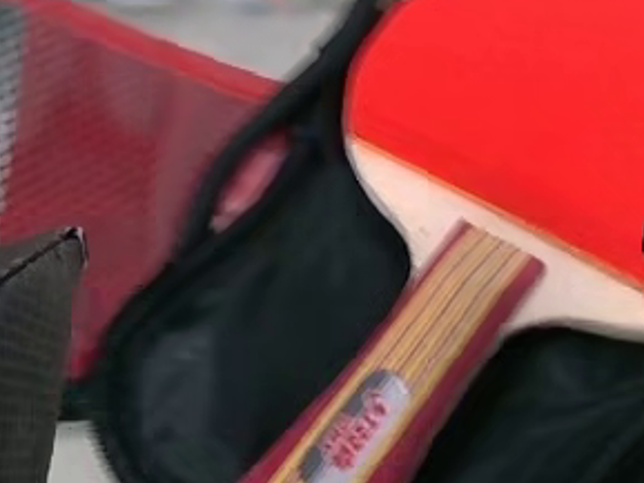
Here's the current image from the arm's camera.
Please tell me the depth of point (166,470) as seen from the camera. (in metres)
0.206 metres
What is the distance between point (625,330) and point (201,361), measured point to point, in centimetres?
10.5 centimetres
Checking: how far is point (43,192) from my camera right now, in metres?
0.257 metres
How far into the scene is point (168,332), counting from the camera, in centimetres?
22.5 centimetres
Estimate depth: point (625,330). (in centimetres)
22.3 centimetres
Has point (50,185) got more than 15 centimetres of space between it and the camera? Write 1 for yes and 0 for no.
1
